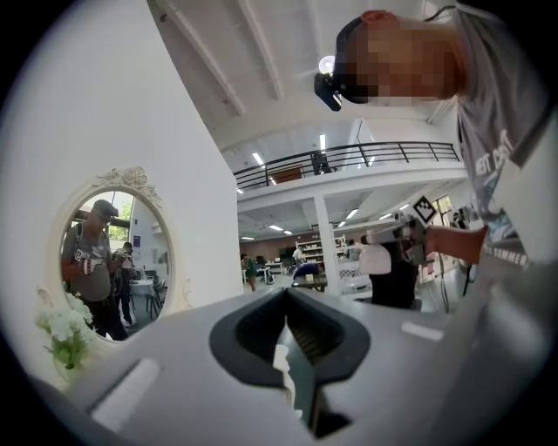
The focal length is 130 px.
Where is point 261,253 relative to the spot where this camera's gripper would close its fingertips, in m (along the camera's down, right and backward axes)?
(1.574, -1.052, -6.709)

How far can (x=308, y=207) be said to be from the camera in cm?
395.9

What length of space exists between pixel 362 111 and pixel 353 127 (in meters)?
0.796

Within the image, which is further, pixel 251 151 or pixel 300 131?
pixel 251 151

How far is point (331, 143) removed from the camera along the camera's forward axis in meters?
4.855

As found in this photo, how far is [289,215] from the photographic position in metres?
4.785

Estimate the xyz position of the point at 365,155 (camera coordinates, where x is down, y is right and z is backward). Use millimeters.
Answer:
(-1919, 2366, -3094)

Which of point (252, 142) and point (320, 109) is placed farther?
point (252, 142)

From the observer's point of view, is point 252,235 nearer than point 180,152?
No

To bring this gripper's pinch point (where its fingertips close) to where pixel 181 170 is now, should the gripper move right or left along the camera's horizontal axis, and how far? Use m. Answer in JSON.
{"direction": "left", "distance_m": 0.586}

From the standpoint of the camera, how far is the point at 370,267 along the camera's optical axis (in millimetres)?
283

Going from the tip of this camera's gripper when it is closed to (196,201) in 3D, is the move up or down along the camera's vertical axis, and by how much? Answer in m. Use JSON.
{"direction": "up", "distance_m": 0.189}

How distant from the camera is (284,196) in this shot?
124.43 inches

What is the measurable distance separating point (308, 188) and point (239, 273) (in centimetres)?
251.9

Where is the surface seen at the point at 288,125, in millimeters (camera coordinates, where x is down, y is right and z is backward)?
(-3220, 212, -3744)

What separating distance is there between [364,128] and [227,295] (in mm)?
5573

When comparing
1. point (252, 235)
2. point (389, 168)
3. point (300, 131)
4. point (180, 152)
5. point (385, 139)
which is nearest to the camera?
point (180, 152)

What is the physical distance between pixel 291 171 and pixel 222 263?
3154mm

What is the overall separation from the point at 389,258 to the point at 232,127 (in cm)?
571.5

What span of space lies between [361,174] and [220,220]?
314.7 centimetres

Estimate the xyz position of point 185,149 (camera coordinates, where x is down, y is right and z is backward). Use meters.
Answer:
(-0.464, -0.603, -0.649)

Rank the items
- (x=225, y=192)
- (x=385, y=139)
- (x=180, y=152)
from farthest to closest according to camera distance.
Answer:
(x=385, y=139) → (x=225, y=192) → (x=180, y=152)

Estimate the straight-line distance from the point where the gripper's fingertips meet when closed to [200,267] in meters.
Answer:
0.767

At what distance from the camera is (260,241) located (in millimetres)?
6985

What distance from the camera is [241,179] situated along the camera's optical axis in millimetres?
3864

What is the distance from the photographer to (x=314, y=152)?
133.95 inches

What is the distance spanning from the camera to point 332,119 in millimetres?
3446
